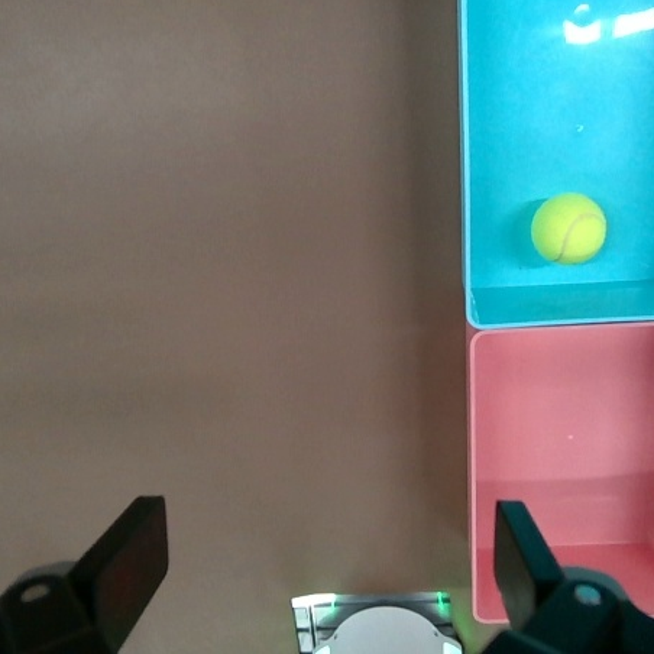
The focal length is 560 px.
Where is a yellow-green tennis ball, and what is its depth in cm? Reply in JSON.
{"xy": [569, 223], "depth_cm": 49.8}
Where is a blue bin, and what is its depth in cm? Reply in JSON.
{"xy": [621, 78], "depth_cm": 51.5}
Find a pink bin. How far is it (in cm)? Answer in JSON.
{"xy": [602, 426], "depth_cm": 60.9}
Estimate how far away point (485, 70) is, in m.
0.52
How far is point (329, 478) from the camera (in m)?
0.64
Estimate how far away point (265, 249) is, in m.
0.57
